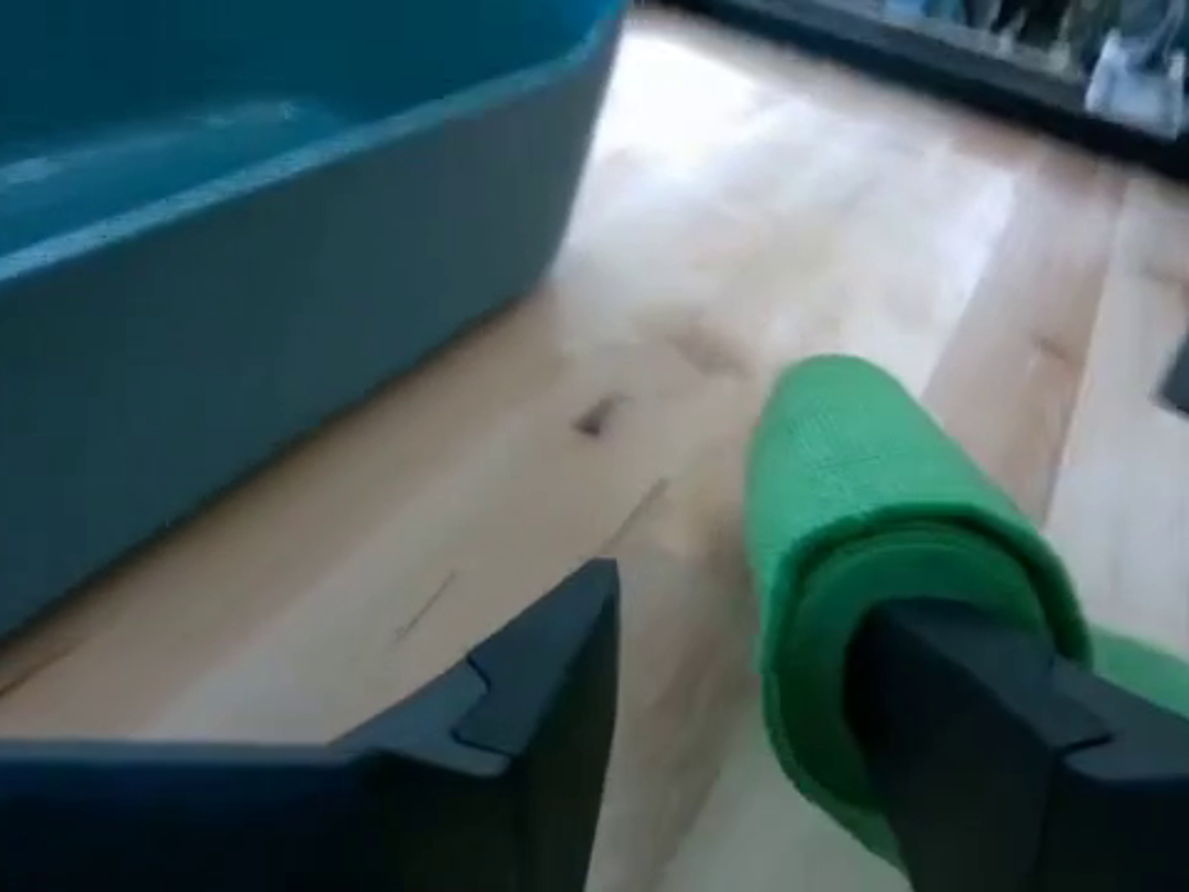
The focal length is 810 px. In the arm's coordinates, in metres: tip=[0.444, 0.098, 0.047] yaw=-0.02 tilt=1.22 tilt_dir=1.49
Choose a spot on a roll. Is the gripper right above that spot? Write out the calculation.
Roll: pixel (890, 536)
Going straight down, the gripper lands at: (650, 785)
Error right in the picture ≈ 0.014 m
Error up in the picture ≈ -0.008 m, after correcting for the viewing angle (in raw pixels, the point is above the landing spot)
Picture right, in the arm's axes = (cos(yaw), sin(yaw)) = (cos(-0.02), sin(-0.02)) = (1.000, -0.020)
Picture up, in the arm's axes = (-sin(yaw), cos(yaw)) = (0.020, 1.000)
Move = error right · picture right + error up · picture up = 0.014 · (1.000, -0.020) + (-0.008) · (0.020, 1.000) = (0.014, -0.008) m
New position = tip + move = (0.444, 0.098) + (0.014, -0.008) = (0.458, 0.090) m
Distance to move = √(0.014² + (-0.008)²) = 0.016 m
Lined up (within 0.02 m)? 0.016 < 0.02, so yes
